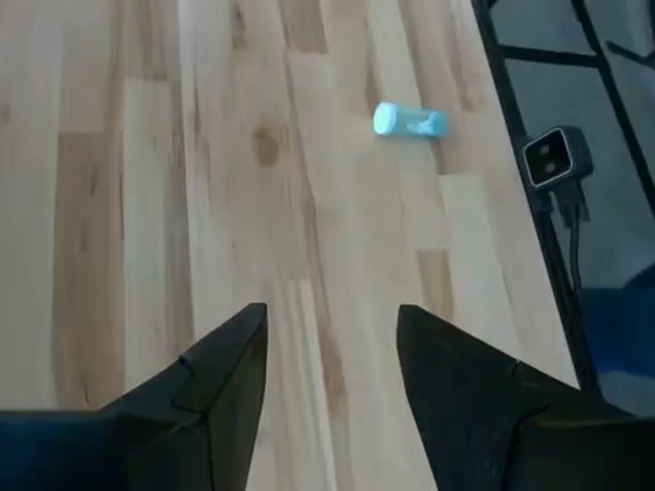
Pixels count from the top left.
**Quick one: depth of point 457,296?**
0.379 m

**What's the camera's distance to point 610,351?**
0.435 m

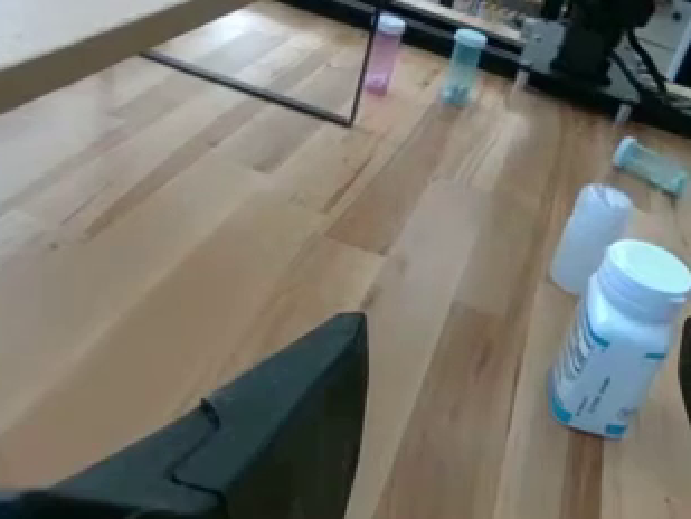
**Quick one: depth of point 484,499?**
0.290 m

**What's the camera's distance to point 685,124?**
0.678 m

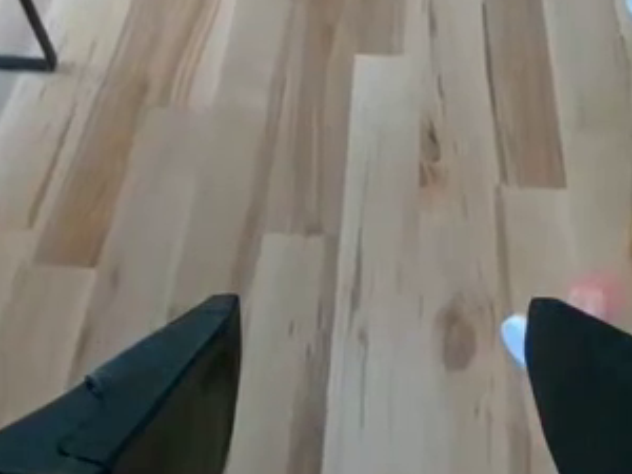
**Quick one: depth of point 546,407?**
0.098 m

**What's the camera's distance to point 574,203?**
0.396 m

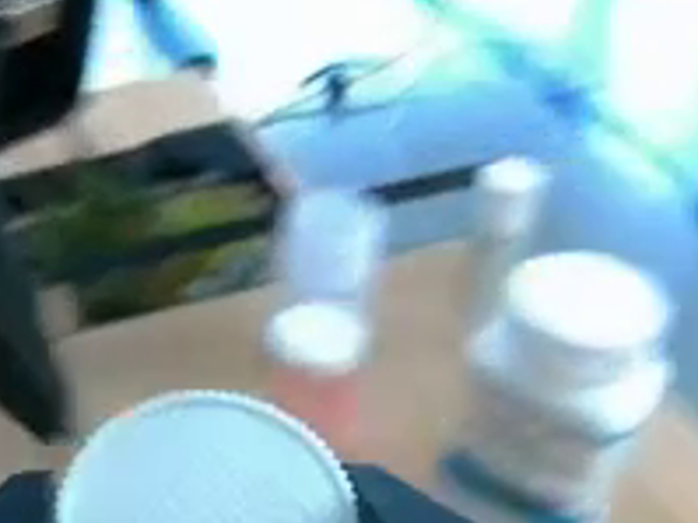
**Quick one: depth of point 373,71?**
2.584 m

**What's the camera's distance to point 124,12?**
2.677 m

